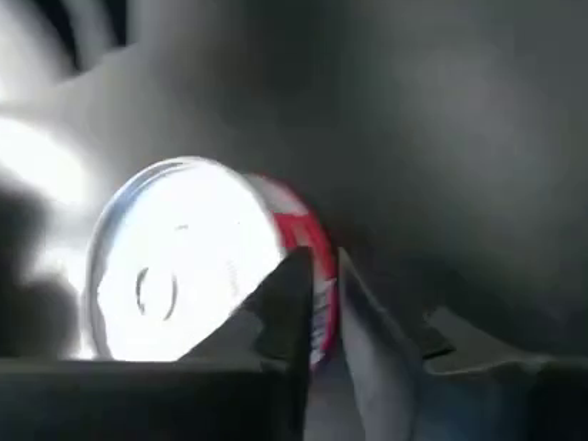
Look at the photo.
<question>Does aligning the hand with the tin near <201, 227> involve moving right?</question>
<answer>No</answer>
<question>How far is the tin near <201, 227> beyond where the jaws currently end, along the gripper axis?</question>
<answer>Around 0.034m forward.</answer>
